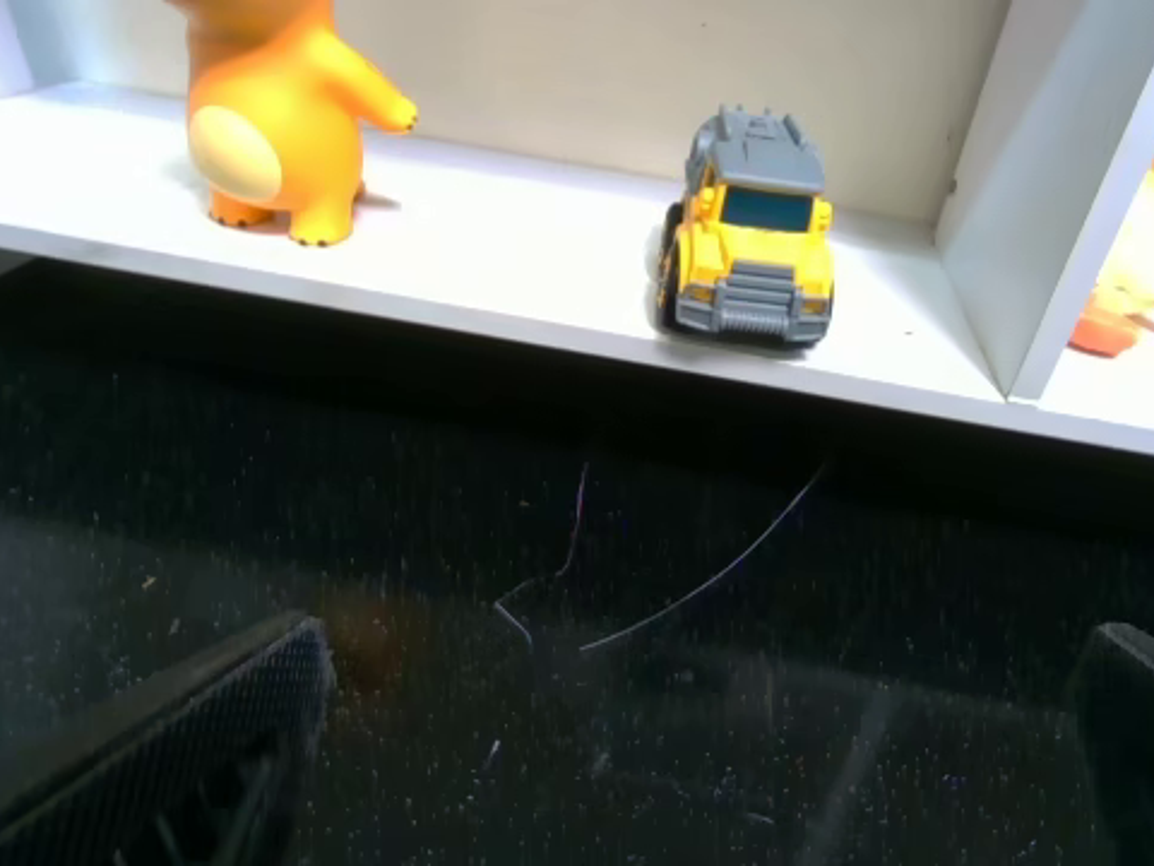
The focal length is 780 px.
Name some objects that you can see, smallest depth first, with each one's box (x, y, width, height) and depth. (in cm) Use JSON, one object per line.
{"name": "yellow toy truck", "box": [659, 108, 175, 238], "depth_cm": 27.1}
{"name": "orange dinosaur figurine", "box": [168, 0, 250, 245], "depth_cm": 29.3}

